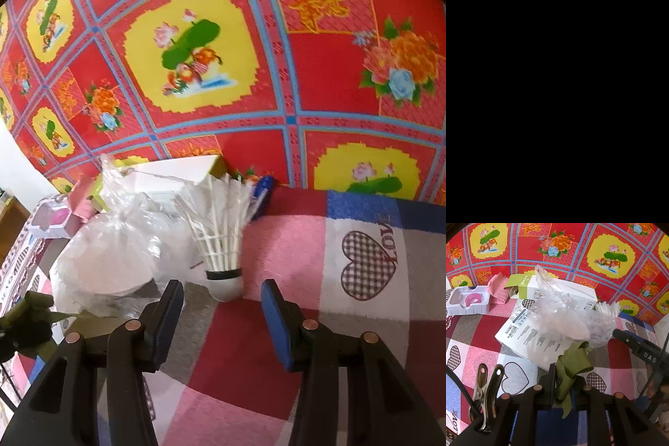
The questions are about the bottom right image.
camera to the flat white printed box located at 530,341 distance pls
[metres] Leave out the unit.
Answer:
0.155
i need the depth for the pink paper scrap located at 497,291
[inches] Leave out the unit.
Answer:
8.0
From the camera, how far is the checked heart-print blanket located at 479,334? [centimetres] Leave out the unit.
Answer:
17.1
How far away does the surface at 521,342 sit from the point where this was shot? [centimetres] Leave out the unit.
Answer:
15.1
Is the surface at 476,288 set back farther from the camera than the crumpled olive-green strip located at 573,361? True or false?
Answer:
true
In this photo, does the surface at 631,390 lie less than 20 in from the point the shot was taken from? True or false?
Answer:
true
